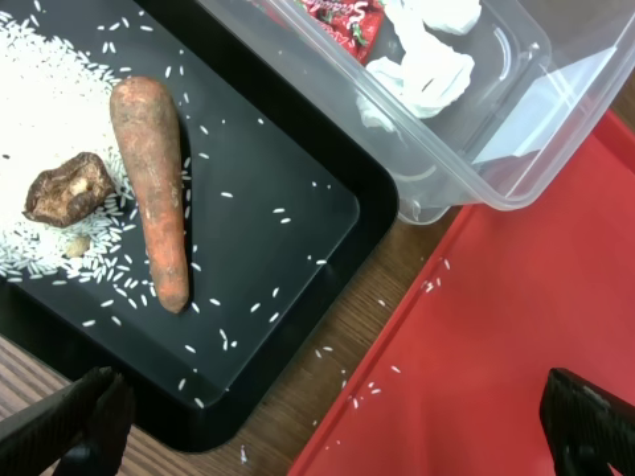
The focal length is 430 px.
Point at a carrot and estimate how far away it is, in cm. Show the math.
Pixel: (143, 113)
Endpoints: (136, 76), (182, 308)
Size in pixels = √((182 − 136)² + (308 − 76)²) = 237 px
Actual size ≈ 12.6 cm
Depth = focal length × actual size ÷ size in pixels = 430 × 12.6 ÷ 237 = 22.9 cm
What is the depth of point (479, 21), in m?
0.314
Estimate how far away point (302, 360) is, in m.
0.272
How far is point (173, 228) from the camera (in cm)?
23.3
